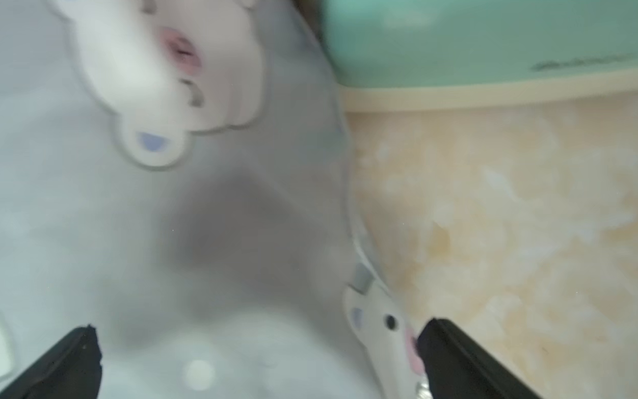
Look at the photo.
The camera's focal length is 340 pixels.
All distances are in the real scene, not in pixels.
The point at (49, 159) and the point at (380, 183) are 0.203 metres apart.
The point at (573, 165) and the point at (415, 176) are 0.097 metres apart.
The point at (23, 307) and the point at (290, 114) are 0.122 metres apart.
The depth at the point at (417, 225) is 0.254 metres.
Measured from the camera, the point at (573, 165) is 0.251 metres away.
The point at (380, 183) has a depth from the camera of 0.255 metres.
